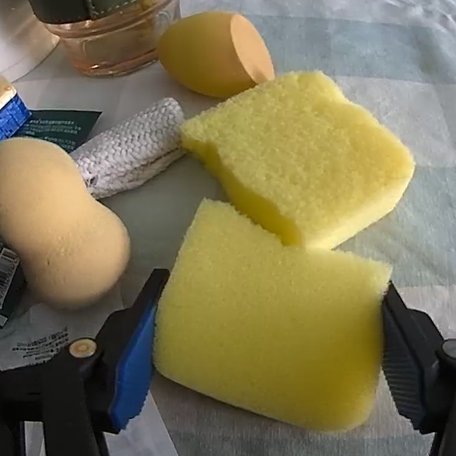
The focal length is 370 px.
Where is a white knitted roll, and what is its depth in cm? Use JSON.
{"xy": [139, 146], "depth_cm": 13.3}
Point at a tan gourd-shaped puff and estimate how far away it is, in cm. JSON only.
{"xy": [53, 221], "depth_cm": 9.3}
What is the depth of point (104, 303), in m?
0.116
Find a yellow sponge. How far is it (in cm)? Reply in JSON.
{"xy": [266, 325], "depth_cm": 9.3}
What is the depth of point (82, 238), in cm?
9.9
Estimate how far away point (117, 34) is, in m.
0.156
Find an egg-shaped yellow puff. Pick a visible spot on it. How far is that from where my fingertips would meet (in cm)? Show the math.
Where the fingertips would meet: at (270, 284), depth ≈ 12.9 cm
Egg-shaped yellow puff: at (215, 51), depth ≈ 14.2 cm
Forward = object depth − fingertip depth = 14.2 − 12.9 = 1.3 cm
Right of the fingertips ≈ -2.2 cm
Down from the fingertips ≈ -8.8 cm
Distance = √(forward² + right² + down²) = √(1.3² + (-2.2)² + (-8.8)²) = 9.2 cm
